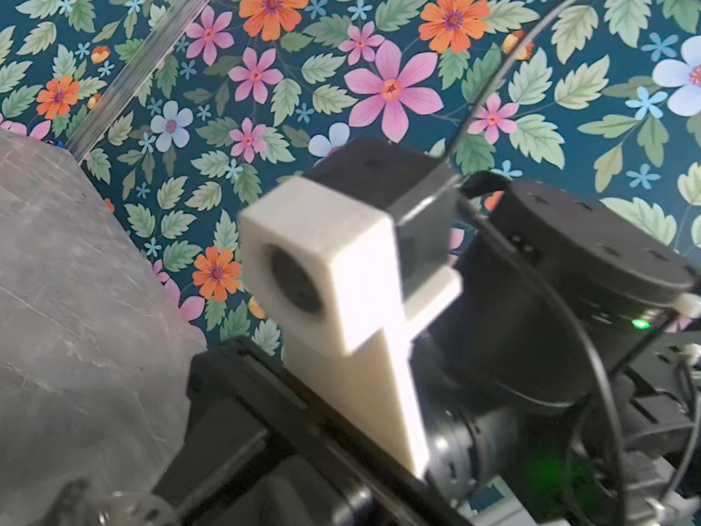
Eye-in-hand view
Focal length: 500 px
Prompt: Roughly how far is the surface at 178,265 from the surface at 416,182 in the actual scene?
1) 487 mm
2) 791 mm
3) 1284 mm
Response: 2) 791 mm

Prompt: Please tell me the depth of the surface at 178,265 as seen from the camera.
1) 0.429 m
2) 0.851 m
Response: 2) 0.851 m

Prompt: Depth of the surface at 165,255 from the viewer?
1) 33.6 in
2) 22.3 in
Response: 1) 33.6 in

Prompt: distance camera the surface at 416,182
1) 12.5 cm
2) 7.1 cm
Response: 1) 12.5 cm

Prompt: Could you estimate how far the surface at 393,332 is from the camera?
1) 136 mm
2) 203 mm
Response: 1) 136 mm

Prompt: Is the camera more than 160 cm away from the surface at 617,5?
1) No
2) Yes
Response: 1) No

